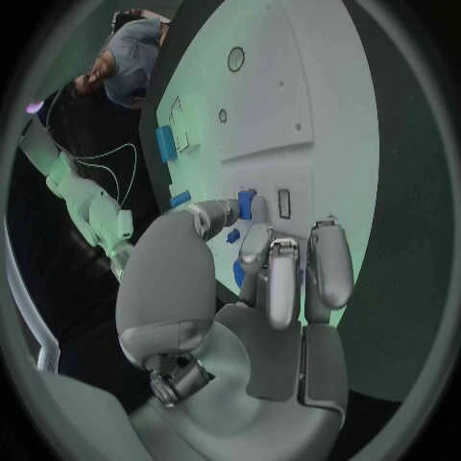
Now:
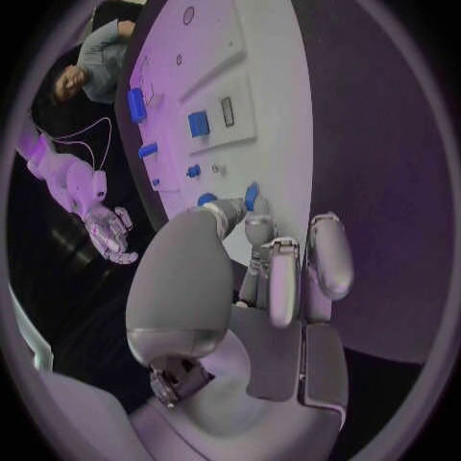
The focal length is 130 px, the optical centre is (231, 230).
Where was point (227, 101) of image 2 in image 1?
[285, 192]
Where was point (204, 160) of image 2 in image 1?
[247, 232]
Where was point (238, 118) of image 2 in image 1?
[295, 213]
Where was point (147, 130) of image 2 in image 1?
[179, 177]
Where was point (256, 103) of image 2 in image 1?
[316, 201]
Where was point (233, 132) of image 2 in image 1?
[288, 225]
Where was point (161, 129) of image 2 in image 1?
[196, 181]
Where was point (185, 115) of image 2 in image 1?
[228, 182]
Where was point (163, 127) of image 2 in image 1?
[199, 180]
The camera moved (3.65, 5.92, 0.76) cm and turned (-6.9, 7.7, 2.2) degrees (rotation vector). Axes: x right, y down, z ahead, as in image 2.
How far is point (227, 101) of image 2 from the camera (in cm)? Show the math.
In image 1: (285, 192)
Lens distortion: too large to triangulate
Estimated depth ≈ 10.4 cm
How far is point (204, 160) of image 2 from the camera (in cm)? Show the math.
In image 1: (247, 232)
Lens distortion: too large to triangulate
Estimated depth ≈ 17.2 cm
